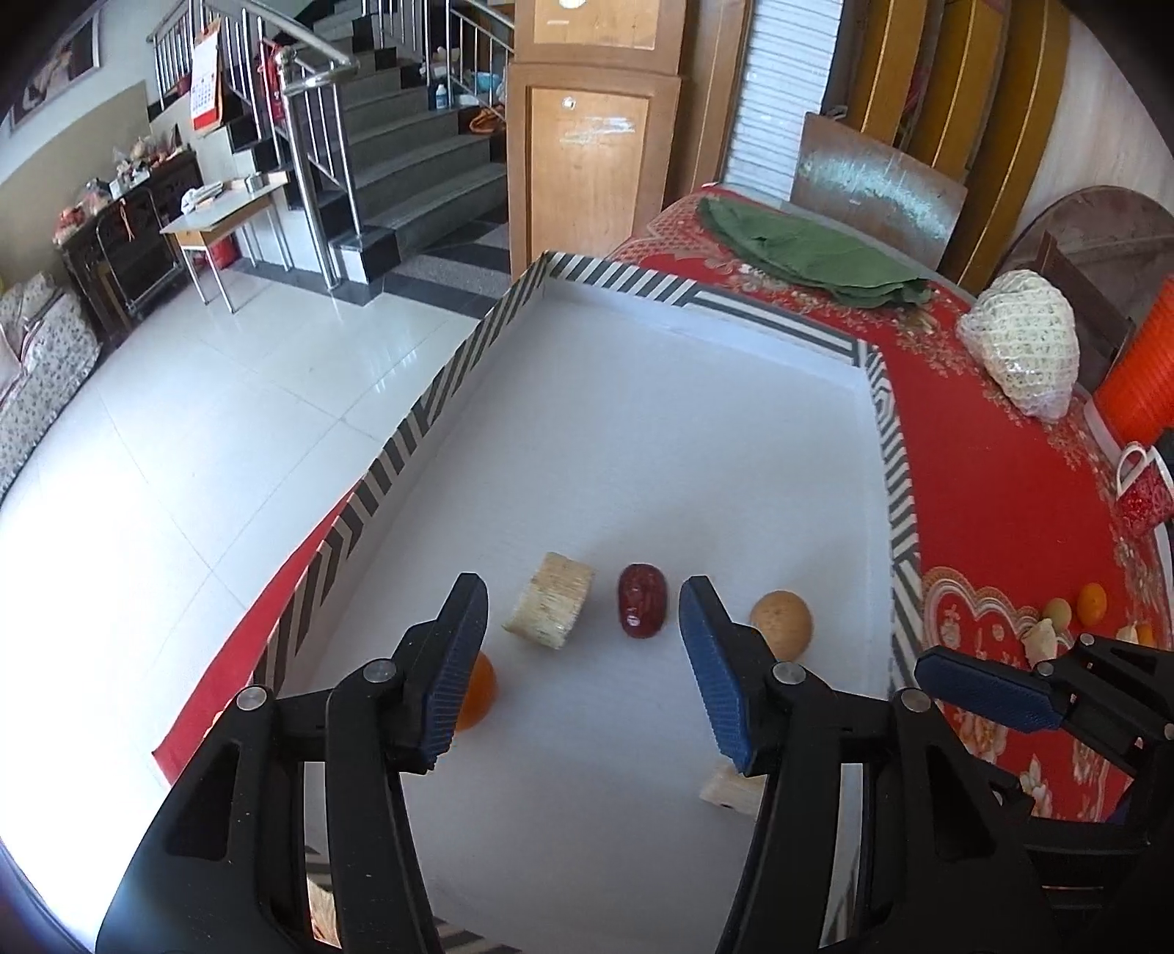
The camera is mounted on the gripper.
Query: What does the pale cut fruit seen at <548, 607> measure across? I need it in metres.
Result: Roughly 0.019m.
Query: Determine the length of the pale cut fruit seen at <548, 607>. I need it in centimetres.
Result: Roughly 3.0cm.
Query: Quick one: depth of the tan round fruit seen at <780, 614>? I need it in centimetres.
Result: Roughly 15.0cm.
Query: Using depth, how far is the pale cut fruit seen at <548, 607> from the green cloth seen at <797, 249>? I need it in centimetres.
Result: Roughly 39.6cm.
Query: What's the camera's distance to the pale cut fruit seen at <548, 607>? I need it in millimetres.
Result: Roughly 142mm.
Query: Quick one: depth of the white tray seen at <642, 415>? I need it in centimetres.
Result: Roughly 22.8cm.
